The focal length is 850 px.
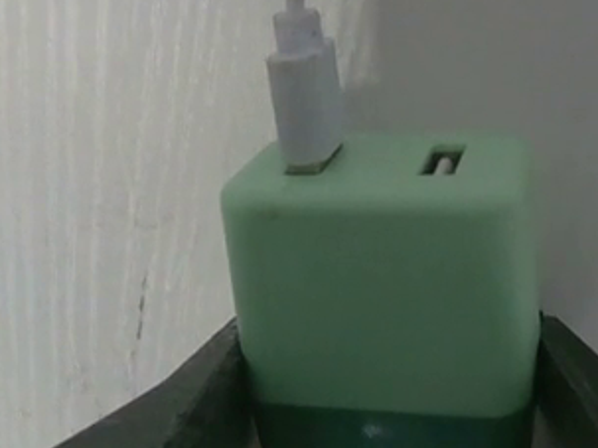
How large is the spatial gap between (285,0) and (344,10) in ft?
0.03

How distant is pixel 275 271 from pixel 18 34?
0.08m

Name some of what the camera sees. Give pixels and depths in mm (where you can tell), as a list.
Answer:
- thin white cable (304,89)
- light green plug (381,249): 111 mm

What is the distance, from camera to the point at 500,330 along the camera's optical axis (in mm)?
111

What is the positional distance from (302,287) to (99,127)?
6.7 centimetres

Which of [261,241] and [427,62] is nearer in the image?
[261,241]

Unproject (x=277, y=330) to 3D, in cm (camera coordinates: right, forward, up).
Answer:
(-0.3, 11.9, -1.5)

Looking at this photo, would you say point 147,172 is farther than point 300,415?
Yes

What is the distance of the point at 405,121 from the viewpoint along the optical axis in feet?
0.48

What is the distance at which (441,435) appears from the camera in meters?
0.12

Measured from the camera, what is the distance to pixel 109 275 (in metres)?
0.17

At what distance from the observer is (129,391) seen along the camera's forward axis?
0.604ft

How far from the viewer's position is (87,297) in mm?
179

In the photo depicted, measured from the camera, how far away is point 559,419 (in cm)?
10.6

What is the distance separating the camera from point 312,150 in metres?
0.12

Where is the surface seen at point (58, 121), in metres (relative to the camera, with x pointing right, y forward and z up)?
(-0.044, 0.167, 0.019)

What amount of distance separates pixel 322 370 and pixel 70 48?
0.264 ft

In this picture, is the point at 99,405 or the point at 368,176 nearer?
the point at 368,176
